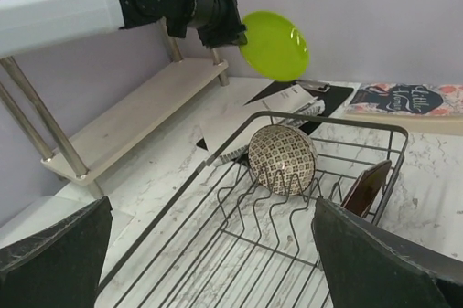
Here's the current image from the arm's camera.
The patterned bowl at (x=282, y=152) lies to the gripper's right.
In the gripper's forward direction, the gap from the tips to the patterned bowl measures 28.1 centimeters.
